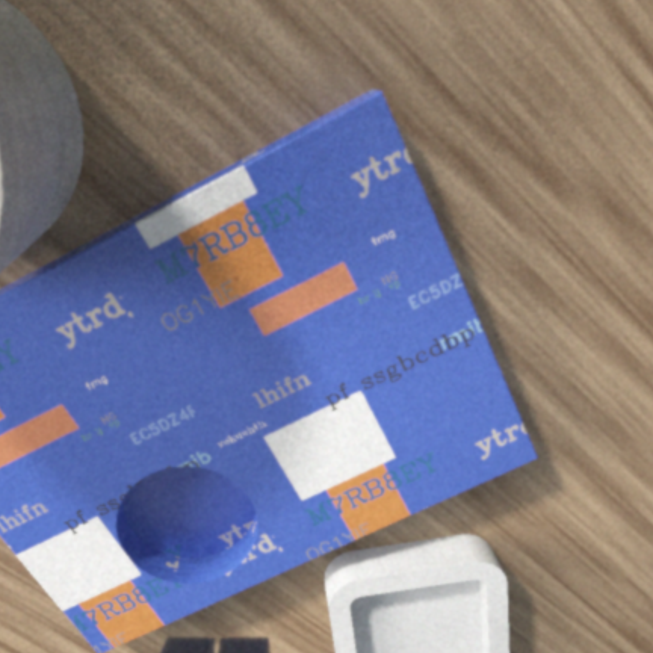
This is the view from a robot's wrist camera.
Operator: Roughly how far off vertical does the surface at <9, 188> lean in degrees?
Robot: 0 degrees
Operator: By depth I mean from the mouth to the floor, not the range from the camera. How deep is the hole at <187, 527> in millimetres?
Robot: 13mm
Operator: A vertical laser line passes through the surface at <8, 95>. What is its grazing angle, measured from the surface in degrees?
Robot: 1 degree
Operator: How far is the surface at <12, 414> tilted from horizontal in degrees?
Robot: 0 degrees
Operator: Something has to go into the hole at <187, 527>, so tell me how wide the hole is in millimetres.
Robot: 45mm
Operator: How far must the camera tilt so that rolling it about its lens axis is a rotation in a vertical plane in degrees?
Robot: 69 degrees
